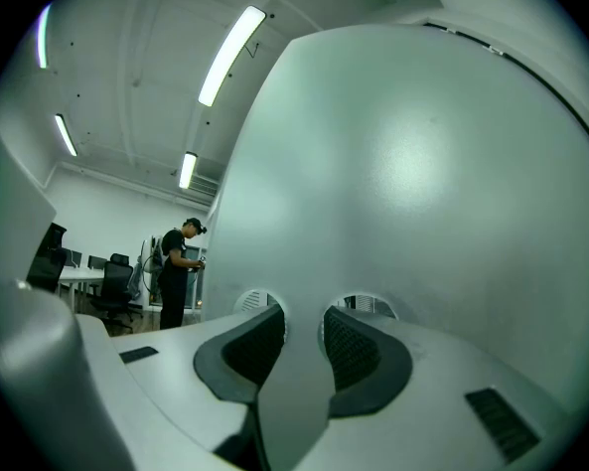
Query: Camera distance of the spot at 195,188?
Result: 3.33 m
Query: Tell me the distance from the viewpoint to the spot at 226,134.
Result: 2.51 m
Query: Give the depth of the spot at 193,251 relative to the camera.
Result: 3.74 m
Query: Depth check: which is nearer the camera, the spot at 166,277 or the spot at 172,195?
Result: the spot at 166,277
Query: In three-dimensional space, how far apart are the spot at 206,179 and the spot at 198,152?
Result: 0.66 m
Query: is the spot at 206,179 further away than 1.5 m from cam
True or false?
Result: true
